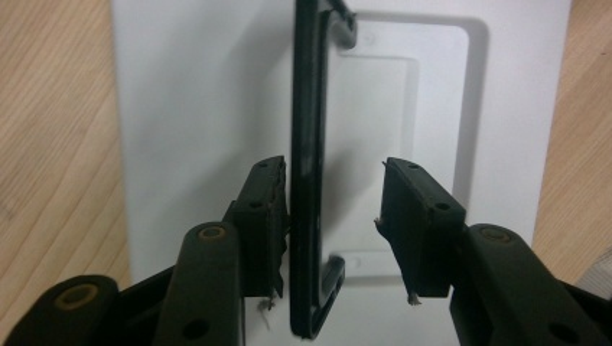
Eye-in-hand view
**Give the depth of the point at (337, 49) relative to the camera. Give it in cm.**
Maybe 12.7cm.

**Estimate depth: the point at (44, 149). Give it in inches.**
5.6in.

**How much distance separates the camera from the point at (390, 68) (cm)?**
13.0cm.

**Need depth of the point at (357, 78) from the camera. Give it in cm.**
Depth: 13.0cm.

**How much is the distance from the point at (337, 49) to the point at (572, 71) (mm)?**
Approximately 127mm.

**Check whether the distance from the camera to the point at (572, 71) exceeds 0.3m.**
no

